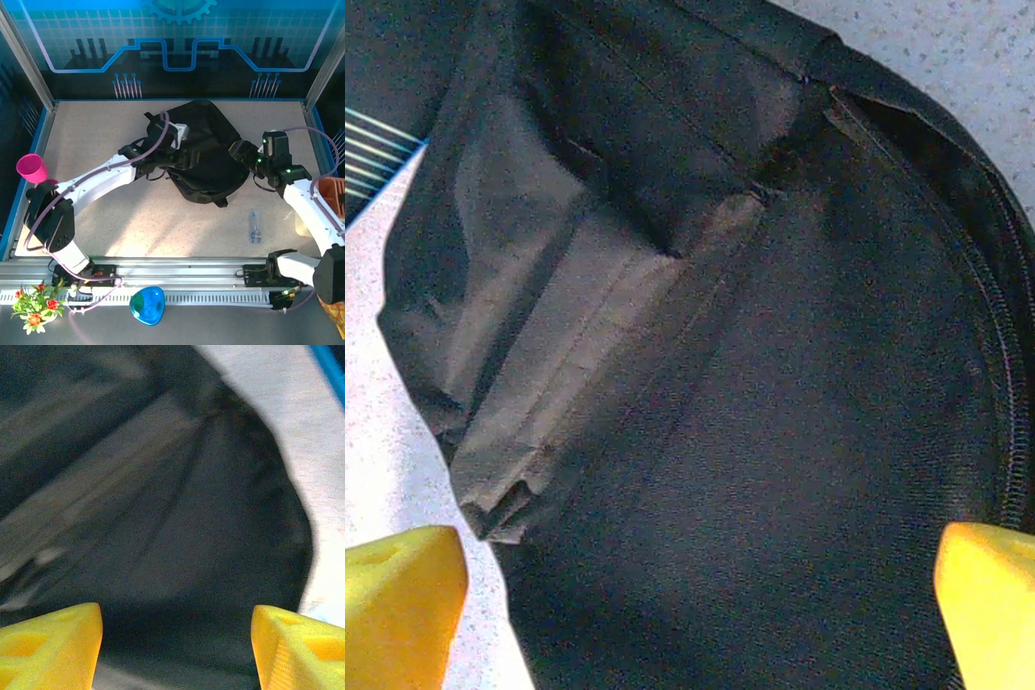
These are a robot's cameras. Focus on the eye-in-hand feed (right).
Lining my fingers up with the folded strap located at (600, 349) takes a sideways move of 4 centimeters to the left.
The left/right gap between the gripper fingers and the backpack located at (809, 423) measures 4 centimeters to the right.
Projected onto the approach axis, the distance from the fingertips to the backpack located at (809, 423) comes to 12 centimeters.
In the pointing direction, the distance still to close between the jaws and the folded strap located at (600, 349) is 17 centimeters.
